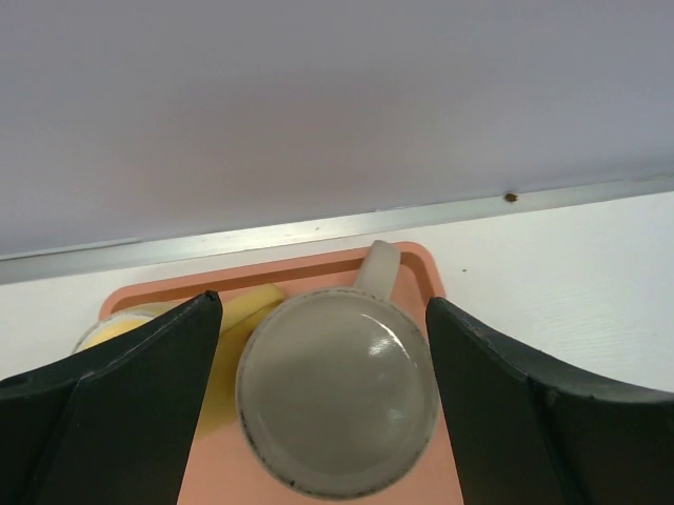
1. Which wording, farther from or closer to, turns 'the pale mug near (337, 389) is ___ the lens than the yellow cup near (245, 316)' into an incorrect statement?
farther from
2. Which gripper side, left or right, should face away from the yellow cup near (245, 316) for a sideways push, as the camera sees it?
right
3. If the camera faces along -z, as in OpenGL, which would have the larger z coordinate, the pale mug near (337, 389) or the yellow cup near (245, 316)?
the pale mug
